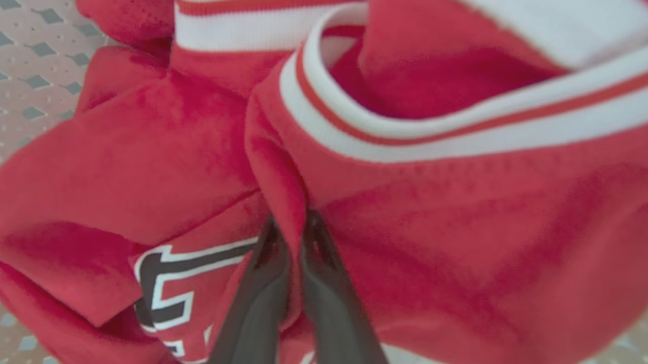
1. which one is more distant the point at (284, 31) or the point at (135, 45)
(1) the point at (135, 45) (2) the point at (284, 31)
1
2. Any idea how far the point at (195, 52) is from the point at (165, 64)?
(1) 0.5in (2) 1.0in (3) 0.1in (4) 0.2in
2
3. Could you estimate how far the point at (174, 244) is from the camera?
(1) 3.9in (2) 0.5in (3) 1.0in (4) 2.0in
1
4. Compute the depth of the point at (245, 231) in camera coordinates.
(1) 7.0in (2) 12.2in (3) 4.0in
3
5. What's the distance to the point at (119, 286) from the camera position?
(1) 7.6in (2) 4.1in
2
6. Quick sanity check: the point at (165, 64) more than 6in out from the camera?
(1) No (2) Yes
1
